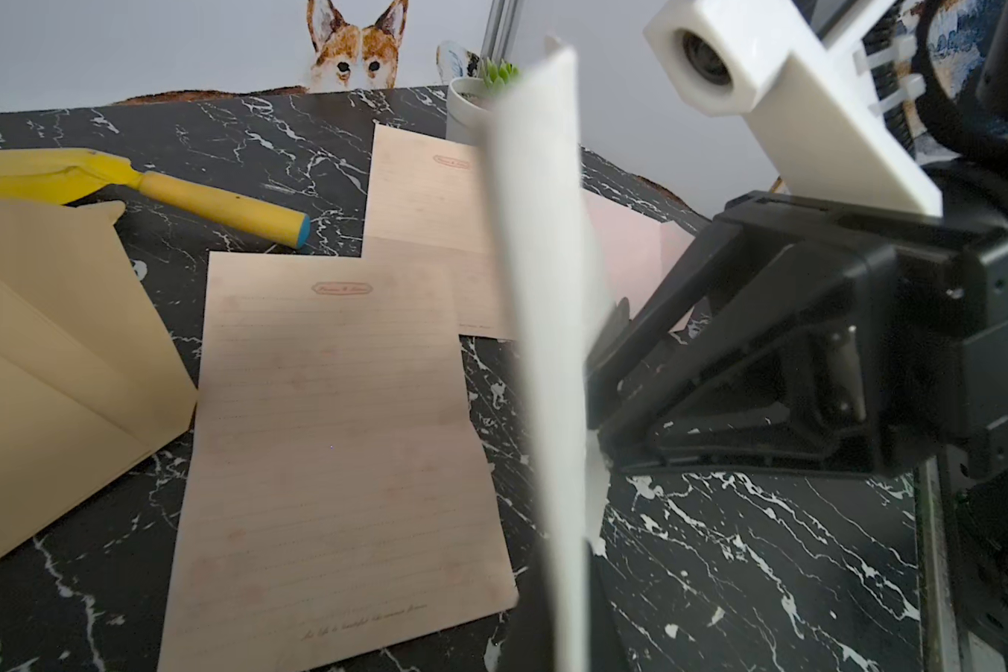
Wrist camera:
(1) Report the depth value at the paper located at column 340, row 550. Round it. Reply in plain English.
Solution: Roughly 0.23 meters from the viewpoint.
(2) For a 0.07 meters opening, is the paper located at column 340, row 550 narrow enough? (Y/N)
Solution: N
